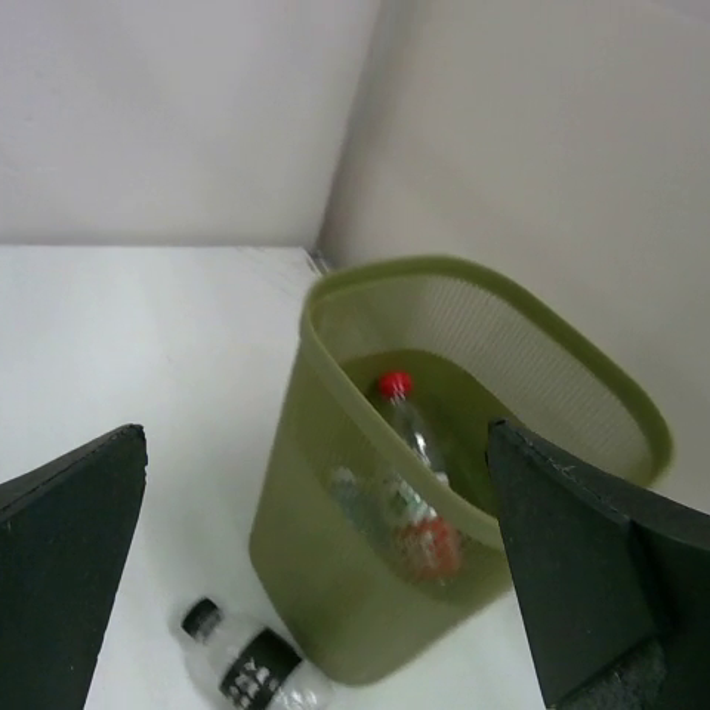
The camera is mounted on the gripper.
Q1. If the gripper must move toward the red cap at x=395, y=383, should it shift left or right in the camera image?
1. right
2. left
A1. 1.

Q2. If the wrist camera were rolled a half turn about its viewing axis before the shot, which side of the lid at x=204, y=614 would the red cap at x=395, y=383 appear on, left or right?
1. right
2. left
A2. 2.

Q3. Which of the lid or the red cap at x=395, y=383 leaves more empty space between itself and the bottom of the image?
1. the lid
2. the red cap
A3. 2.

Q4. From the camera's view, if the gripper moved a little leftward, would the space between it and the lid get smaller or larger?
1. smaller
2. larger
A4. 1.

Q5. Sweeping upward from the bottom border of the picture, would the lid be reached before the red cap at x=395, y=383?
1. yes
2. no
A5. 1.

